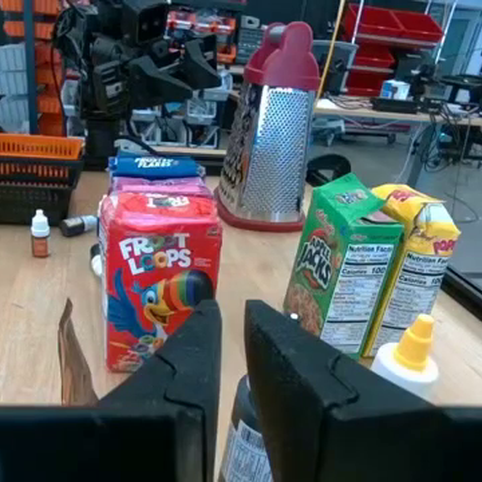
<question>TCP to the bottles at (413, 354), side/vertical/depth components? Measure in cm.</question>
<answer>9.3 right; 6.0 down; 7.0 forward</answer>
